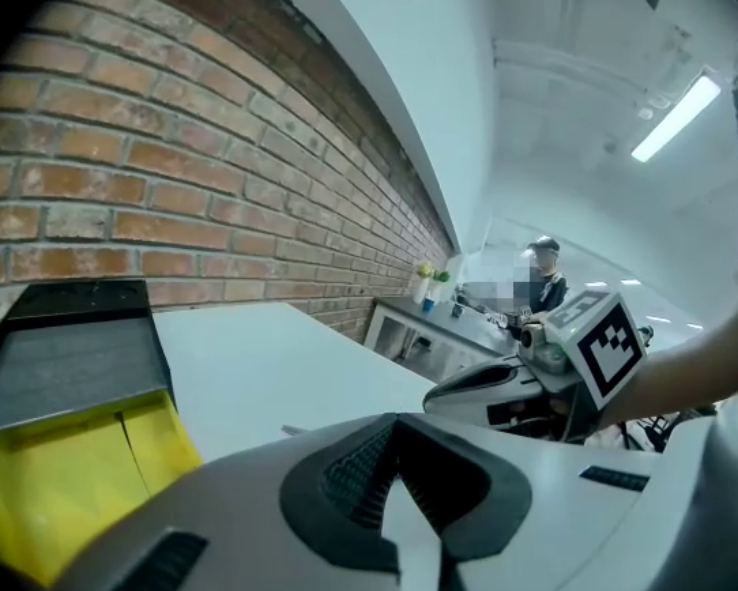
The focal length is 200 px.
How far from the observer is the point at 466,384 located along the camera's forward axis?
0.18m

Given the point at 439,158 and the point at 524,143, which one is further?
the point at 524,143

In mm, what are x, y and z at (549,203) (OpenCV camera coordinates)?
(2316, -1282, 2018)

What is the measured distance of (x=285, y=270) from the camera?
56.8cm

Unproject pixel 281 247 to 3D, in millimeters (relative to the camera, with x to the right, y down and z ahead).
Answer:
(-233, -130, 530)

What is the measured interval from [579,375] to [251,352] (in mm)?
417

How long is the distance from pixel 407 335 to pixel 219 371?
2075 millimetres

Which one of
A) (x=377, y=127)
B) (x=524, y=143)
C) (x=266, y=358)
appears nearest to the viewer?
(x=266, y=358)

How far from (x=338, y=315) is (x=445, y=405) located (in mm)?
750

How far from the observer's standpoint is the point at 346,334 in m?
0.99

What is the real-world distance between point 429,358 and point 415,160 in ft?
7.35

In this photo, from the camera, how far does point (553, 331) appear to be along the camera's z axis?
0.413 feet

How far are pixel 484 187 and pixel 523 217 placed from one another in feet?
2.17

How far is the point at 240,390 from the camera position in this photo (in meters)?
0.23

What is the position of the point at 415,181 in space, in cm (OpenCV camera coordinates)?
(23.9, -61.5, 102.0)

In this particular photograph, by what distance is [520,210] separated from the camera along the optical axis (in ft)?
7.33

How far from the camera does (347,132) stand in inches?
21.40

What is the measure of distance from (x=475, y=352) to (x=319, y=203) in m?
0.85

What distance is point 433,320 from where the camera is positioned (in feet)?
3.28

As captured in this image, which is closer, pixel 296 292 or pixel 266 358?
pixel 266 358

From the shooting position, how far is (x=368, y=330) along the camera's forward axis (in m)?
1.19

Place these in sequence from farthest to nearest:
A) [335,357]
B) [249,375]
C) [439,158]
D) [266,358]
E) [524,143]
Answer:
1. [524,143]
2. [439,158]
3. [335,357]
4. [266,358]
5. [249,375]
